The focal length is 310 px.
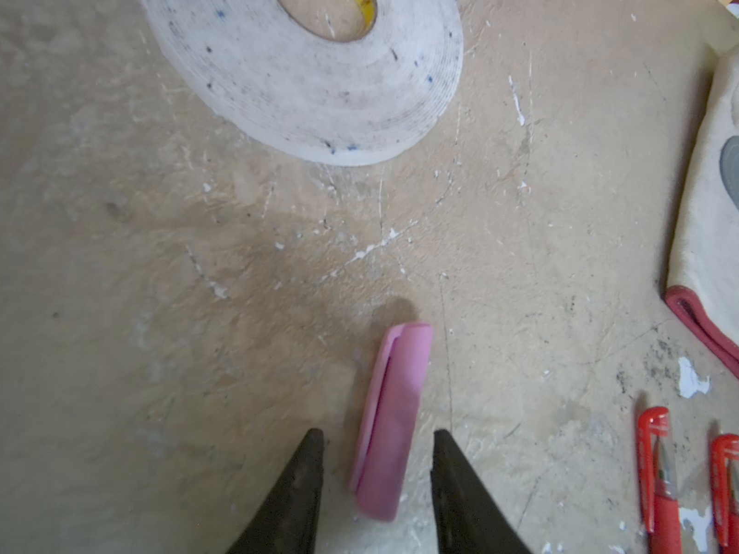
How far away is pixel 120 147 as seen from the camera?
9.3 cm

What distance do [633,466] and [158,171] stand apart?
22.5 cm

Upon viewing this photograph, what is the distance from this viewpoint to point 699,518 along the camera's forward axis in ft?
0.504

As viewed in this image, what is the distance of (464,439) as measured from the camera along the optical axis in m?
0.115

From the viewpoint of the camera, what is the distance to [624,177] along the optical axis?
0.576 ft

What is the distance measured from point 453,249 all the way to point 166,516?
0.395 feet

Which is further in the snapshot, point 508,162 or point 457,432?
point 508,162

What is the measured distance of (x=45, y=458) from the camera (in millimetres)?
78

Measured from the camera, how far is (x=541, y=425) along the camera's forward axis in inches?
5.06

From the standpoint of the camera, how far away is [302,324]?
10.3cm

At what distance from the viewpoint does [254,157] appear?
0.106 meters

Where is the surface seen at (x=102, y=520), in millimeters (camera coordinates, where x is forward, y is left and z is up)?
(80, 66, -57)

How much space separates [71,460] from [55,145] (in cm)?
7.8

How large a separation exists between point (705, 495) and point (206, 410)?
0.242m

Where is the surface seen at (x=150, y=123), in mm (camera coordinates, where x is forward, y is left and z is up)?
(97, 67, 44)

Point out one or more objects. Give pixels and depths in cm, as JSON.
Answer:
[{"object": "tape roll", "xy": [320, 87], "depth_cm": 10.7}, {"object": "pink cap", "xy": [392, 421], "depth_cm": 9.8}, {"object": "bench", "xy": [128, 287], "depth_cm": 8.9}]

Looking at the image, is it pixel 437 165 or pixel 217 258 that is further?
pixel 437 165

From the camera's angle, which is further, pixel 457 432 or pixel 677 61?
pixel 677 61
